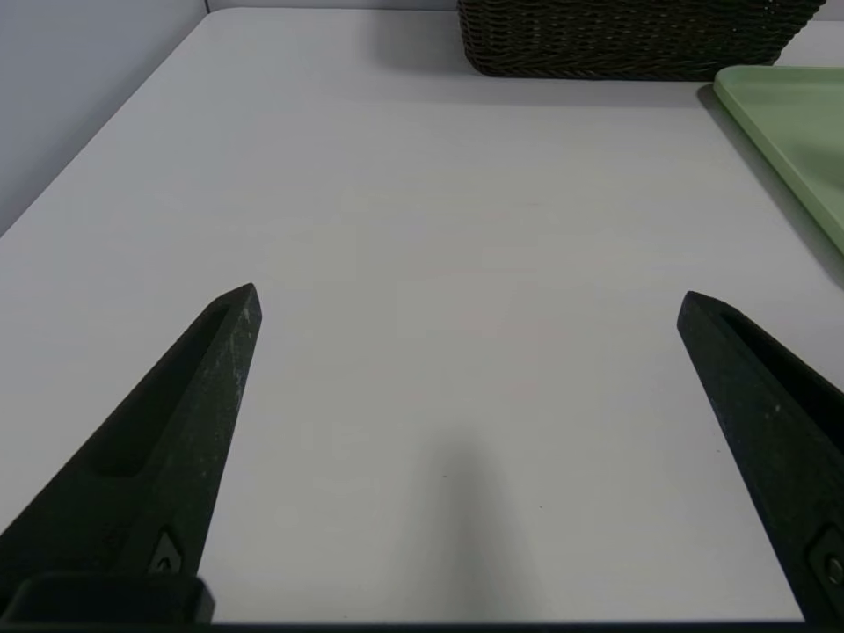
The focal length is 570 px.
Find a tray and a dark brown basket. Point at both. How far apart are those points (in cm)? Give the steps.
Tray: at (825, 117), depth ≈ 39.5 cm
Dark brown basket: at (673, 40), depth ≈ 41.1 cm
Gap across the image ≈ 11.8 cm
Depth gap = 41.1 − 39.5 = 1.6 cm
Total distance = √(gap across the image² + depth gap²) = √(11.8² + 1.6²) = 11.9 cm
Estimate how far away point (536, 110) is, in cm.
40.0
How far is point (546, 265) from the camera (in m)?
0.28
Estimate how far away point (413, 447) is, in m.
0.20
